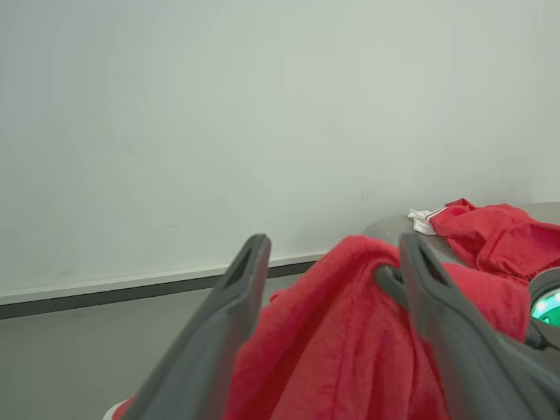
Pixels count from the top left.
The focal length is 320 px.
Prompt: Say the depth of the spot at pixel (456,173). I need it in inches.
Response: Roughly 39.8 inches from the viewpoint.

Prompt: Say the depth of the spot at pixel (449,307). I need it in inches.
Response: Roughly 2.8 inches from the viewpoint.

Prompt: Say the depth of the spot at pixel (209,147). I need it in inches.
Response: Roughly 27.4 inches from the viewpoint.

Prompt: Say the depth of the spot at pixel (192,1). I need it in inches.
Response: Roughly 22.0 inches from the viewpoint.

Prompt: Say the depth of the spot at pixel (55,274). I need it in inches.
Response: Roughly 28.6 inches from the viewpoint.

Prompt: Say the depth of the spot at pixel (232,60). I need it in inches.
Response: Roughly 24.6 inches from the viewpoint.

